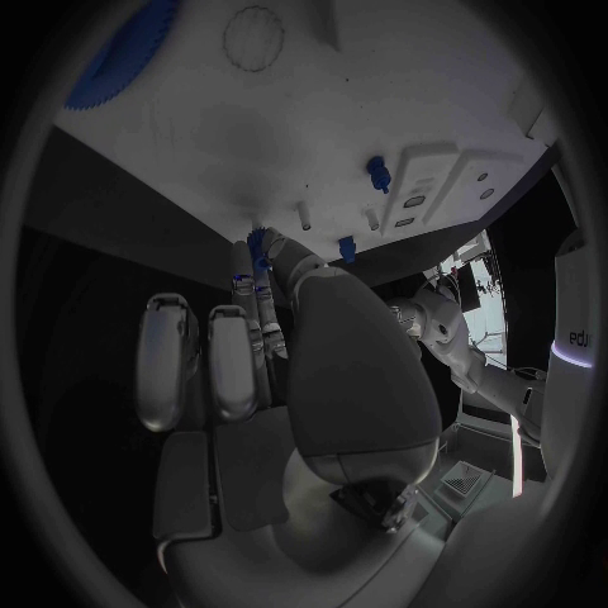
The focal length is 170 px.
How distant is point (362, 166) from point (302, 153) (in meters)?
0.050

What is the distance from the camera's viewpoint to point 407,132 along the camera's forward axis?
8.0 cm

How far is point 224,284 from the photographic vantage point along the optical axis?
0.948ft

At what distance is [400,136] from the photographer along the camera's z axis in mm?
83

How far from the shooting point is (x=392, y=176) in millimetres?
121

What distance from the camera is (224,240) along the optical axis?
167 mm

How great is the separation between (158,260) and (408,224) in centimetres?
31.8

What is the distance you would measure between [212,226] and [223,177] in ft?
0.174

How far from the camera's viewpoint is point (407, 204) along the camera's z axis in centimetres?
14.9

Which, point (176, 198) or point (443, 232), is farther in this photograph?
point (443, 232)

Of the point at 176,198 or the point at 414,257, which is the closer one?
the point at 176,198

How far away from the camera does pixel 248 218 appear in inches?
5.66

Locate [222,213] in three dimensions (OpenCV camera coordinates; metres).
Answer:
(-0.065, -0.060, 0.128)

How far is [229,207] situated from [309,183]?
6.6 centimetres

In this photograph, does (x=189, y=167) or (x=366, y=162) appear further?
(x=366, y=162)

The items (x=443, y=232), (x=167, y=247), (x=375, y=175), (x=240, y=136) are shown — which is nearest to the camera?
(x=240, y=136)

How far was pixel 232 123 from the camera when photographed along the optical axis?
6.6 centimetres

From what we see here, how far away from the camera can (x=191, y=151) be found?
2.82 inches

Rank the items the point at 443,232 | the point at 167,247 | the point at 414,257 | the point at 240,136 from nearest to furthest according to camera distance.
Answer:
the point at 240,136 → the point at 167,247 → the point at 443,232 → the point at 414,257

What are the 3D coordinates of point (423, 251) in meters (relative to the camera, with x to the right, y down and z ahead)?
(0.301, -0.101, 0.344)

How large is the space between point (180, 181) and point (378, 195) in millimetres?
168

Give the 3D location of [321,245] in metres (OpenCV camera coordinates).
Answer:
(0.030, -0.065, 0.230)

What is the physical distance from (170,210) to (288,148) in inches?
3.89
